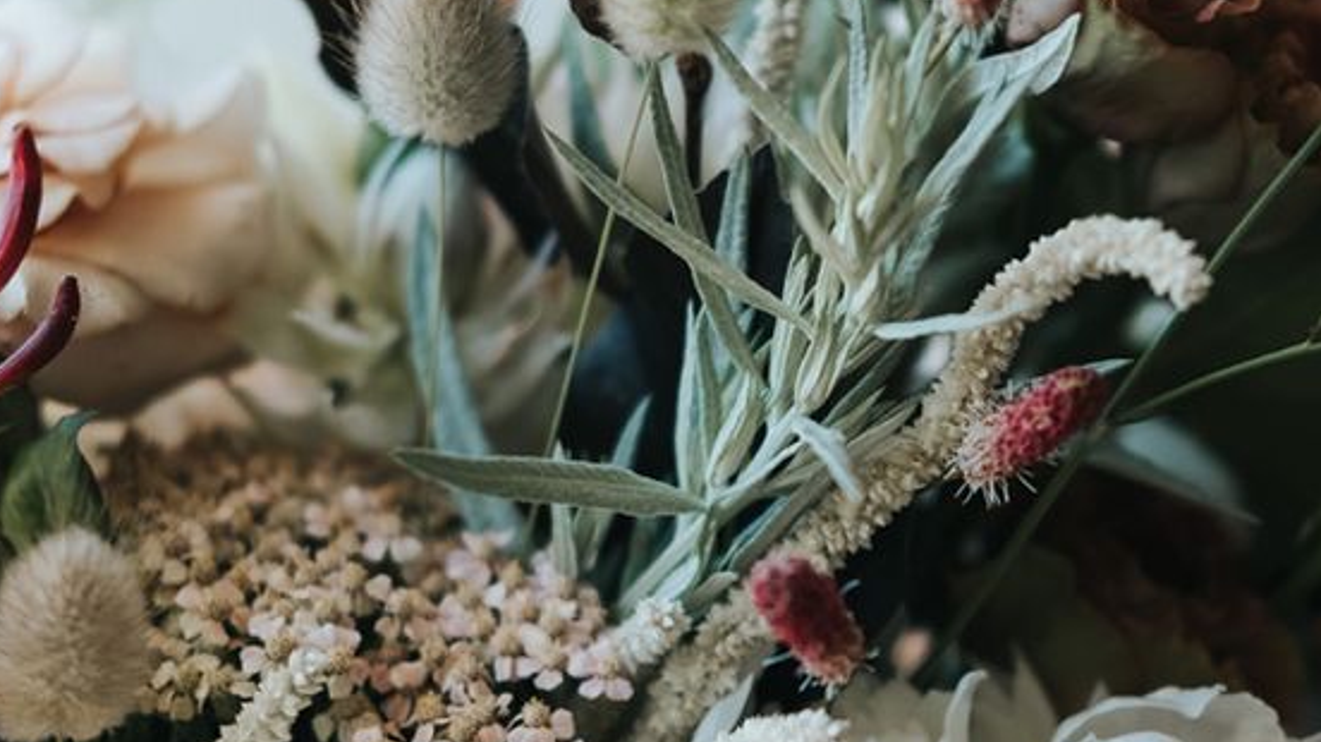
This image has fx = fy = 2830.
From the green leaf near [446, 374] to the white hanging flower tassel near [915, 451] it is 9.0 centimetres.
